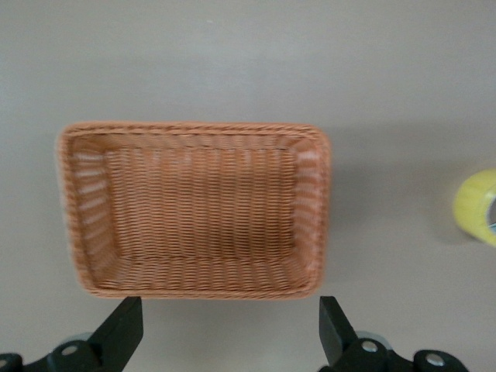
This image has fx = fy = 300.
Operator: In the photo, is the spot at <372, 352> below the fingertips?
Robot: yes
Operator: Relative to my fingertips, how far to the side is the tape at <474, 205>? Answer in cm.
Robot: 33.3cm to the right
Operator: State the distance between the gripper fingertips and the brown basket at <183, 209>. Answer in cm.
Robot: 30.3cm
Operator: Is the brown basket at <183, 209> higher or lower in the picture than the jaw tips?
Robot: higher
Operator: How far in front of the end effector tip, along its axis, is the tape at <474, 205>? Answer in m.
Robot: 0.267m
